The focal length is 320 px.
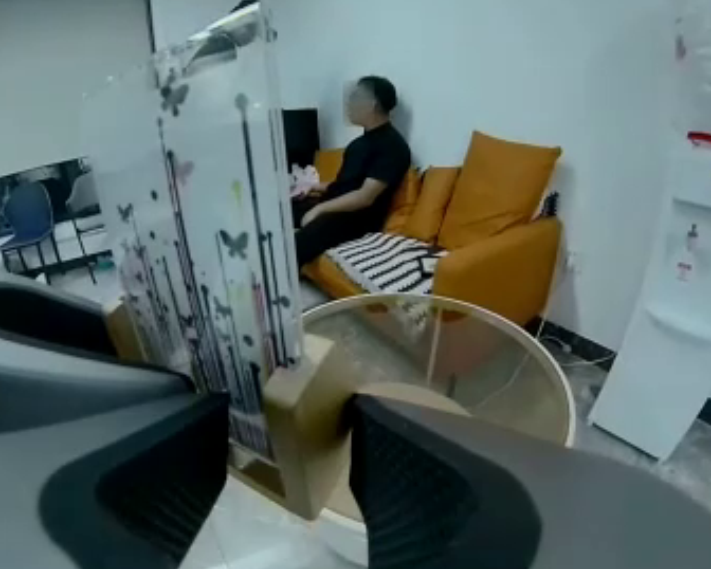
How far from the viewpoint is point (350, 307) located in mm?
834

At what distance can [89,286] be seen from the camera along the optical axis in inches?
69.26

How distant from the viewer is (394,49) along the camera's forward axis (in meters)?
1.385

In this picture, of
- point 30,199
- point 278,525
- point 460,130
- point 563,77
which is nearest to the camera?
point 278,525

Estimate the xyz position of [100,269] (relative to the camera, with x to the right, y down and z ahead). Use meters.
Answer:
(-1.963, -0.063, 1.992)

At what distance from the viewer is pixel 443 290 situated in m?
0.838

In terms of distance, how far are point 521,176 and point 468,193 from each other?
21.4 cm

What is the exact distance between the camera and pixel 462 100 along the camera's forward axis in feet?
4.041

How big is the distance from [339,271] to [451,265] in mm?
544

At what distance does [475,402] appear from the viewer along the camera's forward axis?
774mm

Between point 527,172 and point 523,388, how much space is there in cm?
74.9

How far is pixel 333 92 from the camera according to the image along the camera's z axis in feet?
6.205

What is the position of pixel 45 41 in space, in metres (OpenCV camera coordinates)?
(-2.405, -1.914, 1.329)

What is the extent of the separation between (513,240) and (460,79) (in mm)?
771

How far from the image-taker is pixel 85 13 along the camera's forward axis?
1429mm

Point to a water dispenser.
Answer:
(699, 276)

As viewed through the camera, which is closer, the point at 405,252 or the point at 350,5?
the point at 405,252

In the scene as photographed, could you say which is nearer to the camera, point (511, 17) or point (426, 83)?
point (511, 17)
